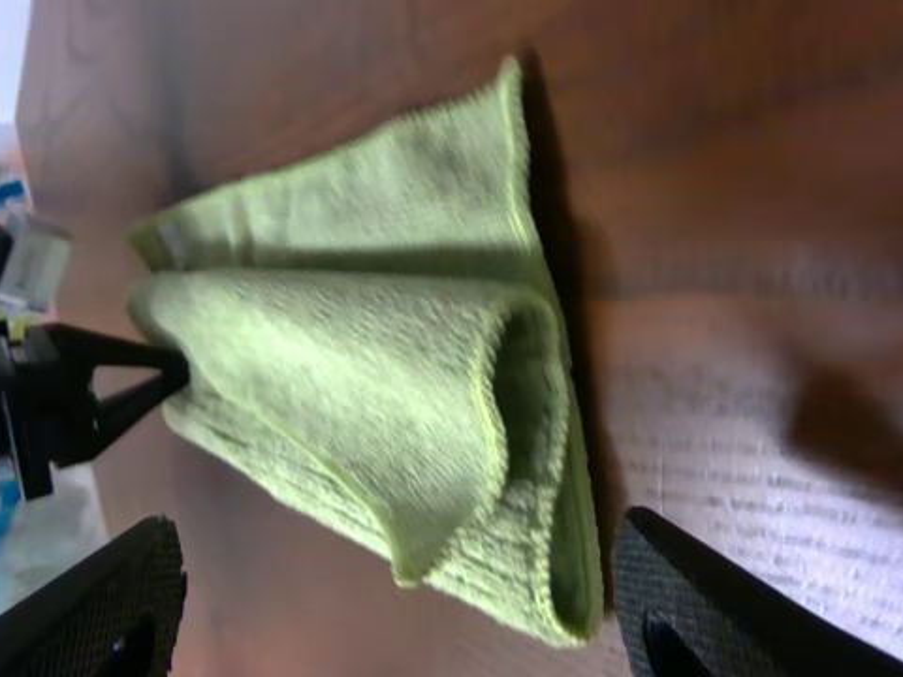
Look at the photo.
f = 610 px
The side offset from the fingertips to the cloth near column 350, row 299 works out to 0.9 cm left.
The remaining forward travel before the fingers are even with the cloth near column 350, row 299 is 7.7 cm.
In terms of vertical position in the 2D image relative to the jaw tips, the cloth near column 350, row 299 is further up.
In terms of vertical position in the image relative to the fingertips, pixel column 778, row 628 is further down.
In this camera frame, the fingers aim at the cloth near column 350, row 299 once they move up.
